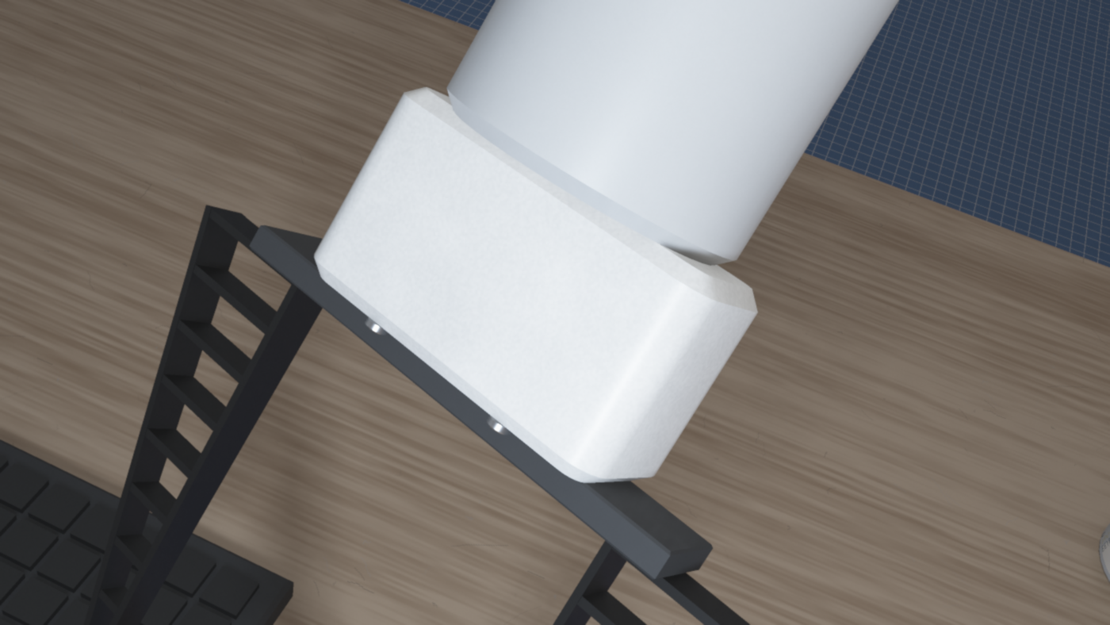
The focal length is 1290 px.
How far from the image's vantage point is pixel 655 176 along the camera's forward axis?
0.710ft

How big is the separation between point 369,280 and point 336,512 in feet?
1.018

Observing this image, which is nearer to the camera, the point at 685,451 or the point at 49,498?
the point at 49,498

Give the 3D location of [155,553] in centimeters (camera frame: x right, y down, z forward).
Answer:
(-8.8, 5.3, 28.5)

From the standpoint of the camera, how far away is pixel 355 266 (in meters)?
0.251

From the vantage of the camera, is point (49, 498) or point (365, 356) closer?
point (49, 498)

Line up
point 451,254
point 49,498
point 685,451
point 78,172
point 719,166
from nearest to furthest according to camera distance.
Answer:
1. point 719,166
2. point 451,254
3. point 49,498
4. point 685,451
5. point 78,172

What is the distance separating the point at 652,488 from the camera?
58.0 cm

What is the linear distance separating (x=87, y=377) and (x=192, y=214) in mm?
115

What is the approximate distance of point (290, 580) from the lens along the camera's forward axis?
1.643 ft

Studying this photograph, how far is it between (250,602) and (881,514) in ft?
0.934

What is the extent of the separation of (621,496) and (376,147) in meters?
0.083

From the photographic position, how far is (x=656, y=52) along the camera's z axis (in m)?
0.212

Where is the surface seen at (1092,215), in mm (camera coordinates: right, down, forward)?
(950, -171, 2283)

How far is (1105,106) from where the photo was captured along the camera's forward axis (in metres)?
2.547

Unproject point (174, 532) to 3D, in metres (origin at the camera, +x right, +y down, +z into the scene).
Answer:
(-0.084, 0.049, 0.287)

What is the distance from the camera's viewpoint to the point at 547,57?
21.7 cm

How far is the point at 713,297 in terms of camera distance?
22.1cm

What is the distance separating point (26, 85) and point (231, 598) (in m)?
0.350

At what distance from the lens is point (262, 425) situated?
565mm

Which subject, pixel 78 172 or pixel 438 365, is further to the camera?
pixel 78 172

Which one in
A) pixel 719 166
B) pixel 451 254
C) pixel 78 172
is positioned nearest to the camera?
pixel 719 166

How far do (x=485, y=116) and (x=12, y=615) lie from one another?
337 mm
